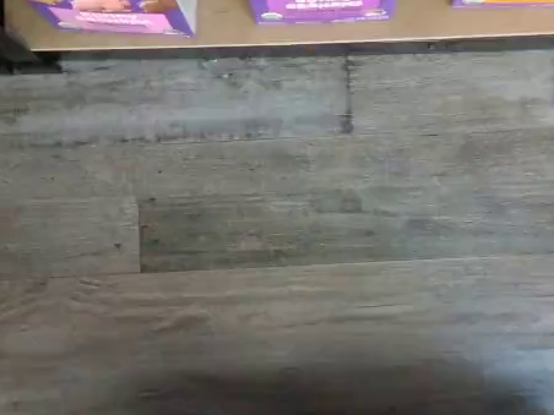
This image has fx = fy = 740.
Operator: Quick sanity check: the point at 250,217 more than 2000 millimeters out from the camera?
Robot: No
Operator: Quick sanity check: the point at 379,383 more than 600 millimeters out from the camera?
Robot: Yes
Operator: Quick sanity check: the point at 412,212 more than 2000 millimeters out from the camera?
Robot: No
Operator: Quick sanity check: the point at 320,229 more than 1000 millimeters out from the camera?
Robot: No
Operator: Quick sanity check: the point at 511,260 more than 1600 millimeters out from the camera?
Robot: No
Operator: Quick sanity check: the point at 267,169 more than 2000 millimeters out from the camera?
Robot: No
